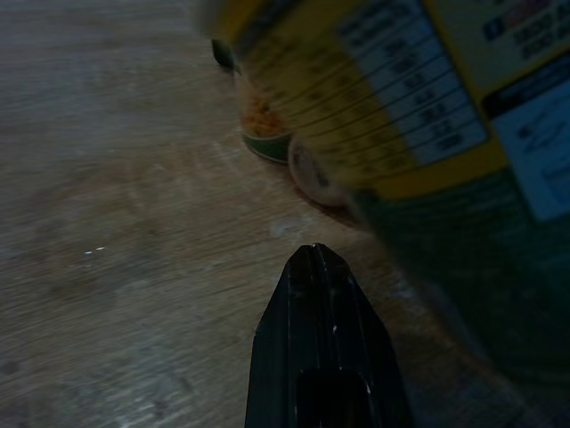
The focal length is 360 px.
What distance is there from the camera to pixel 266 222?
0.571ft

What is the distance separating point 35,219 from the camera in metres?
0.164

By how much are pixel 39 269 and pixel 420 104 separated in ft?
0.522

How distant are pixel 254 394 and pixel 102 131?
8.19 inches

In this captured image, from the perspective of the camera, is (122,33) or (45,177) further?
(122,33)

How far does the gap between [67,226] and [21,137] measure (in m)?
0.090

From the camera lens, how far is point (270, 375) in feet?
0.218

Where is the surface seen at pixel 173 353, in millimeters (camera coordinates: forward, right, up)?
(125, -41, -50)

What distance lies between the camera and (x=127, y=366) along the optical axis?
4.75 inches

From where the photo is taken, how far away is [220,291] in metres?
0.145

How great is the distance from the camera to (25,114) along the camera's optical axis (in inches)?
8.94

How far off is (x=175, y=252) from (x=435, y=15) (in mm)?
136

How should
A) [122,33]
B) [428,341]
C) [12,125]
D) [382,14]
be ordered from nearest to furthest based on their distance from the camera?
1. [382,14]
2. [428,341]
3. [12,125]
4. [122,33]

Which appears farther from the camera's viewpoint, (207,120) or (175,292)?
(207,120)

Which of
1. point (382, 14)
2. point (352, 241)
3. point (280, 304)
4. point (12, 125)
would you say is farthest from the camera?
point (12, 125)

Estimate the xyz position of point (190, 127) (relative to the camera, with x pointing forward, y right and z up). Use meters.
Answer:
(0.230, -0.064, 0.056)

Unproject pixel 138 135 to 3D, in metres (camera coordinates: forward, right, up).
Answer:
(0.219, -0.094, 0.049)

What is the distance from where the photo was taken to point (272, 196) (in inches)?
7.38

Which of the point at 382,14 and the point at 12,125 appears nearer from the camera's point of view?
the point at 382,14

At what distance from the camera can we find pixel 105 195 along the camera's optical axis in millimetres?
179

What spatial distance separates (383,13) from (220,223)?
13.2 cm

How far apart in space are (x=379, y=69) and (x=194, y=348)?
0.368 ft

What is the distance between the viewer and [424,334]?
0.130 meters
